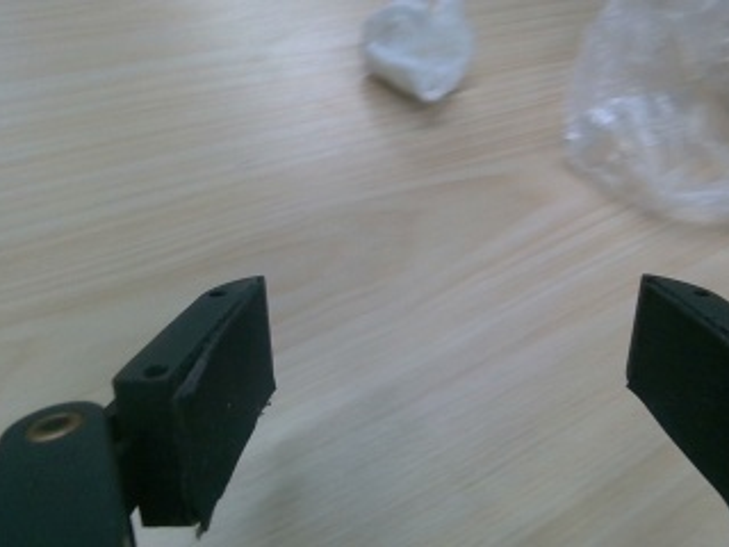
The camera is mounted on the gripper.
Prompt: Point x=206, y=140 and point x=433, y=115: distance? Report lengths in mm. No need to be exact. Number only.
Response: 98

Prompt: Please give distance of point x=370, y=525 from point x=310, y=343. Report lengths in mm. No need to be exact. Number only.
Response: 53

Prompt: What's the distance from my viewpoint to point x=370, y=525? Report lengths in mm. No need to be exact. Number only.
Response: 123

Prompt: Would you say point x=1, y=131 is behind point x=404, y=418, depth-wise, from the camera's view?
Response: yep

Prompt: Range to point x=310, y=343? Report lengths in mm. No need to be exact. Number only.
Response: 151

